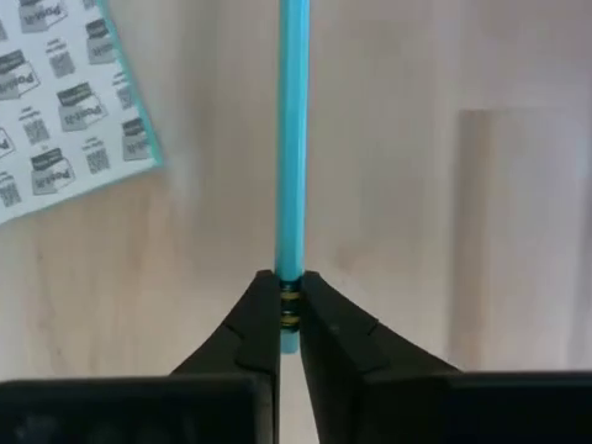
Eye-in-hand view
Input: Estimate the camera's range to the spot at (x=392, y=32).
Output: about 12.2 centimetres
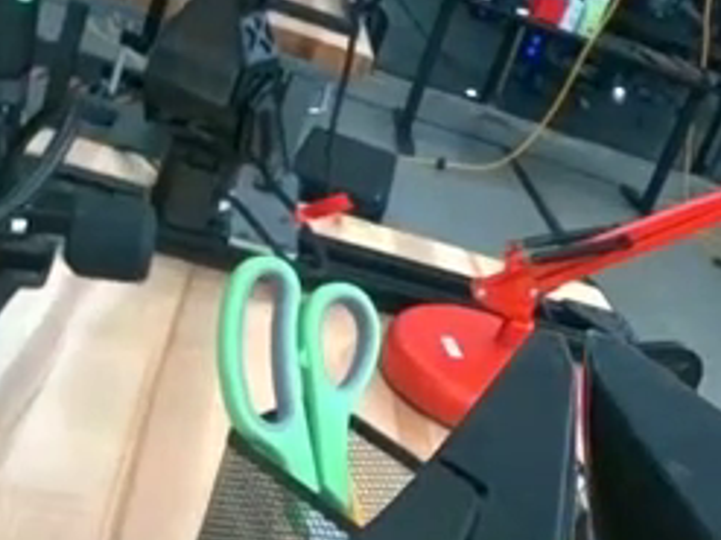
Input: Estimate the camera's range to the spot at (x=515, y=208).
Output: about 394.2 centimetres
